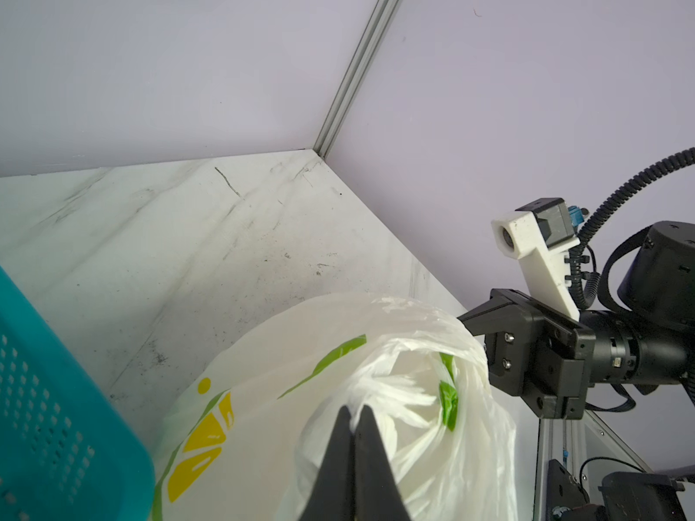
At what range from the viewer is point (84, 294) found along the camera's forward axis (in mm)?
302

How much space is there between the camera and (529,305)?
233 mm

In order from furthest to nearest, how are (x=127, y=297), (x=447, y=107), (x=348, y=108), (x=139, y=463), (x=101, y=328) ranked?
1. (x=348, y=108)
2. (x=447, y=107)
3. (x=127, y=297)
4. (x=101, y=328)
5. (x=139, y=463)

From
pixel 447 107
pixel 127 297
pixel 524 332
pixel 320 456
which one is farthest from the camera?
pixel 447 107

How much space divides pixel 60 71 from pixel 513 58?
0.637 metres

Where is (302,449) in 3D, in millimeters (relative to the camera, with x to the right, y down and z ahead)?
(-14, 57, 96)

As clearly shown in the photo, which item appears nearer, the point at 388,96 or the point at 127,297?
the point at 127,297

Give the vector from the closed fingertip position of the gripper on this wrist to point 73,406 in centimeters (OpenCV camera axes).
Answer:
(-15.7, 2.7, 7.8)

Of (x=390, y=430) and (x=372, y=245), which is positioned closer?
(x=390, y=430)

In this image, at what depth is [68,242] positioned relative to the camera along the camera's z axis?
1.063 ft

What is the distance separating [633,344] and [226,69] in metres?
0.572

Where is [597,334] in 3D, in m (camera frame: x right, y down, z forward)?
(0.188, 0.052, 0.214)

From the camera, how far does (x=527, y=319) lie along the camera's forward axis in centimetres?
21.9

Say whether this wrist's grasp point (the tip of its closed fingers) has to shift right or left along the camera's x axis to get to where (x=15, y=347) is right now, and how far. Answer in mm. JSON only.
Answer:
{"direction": "left", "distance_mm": 201}

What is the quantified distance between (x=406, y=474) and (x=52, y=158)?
504mm

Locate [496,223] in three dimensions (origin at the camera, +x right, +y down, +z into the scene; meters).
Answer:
(0.125, -0.029, 0.240)

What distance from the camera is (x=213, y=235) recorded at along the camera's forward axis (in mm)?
420

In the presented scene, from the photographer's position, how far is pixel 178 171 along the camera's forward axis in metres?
0.462

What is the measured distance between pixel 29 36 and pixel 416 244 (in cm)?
65.7

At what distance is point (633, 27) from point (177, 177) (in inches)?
27.83

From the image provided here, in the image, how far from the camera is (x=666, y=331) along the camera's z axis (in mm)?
213

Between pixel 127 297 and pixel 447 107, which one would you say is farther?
pixel 447 107

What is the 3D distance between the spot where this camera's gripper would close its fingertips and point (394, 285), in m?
0.466

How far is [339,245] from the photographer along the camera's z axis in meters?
0.545

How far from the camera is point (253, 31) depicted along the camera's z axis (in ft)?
1.439

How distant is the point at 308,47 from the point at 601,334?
58.0 cm

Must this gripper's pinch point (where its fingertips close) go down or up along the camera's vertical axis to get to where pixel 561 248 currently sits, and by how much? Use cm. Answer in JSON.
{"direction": "up", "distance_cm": 5.9}
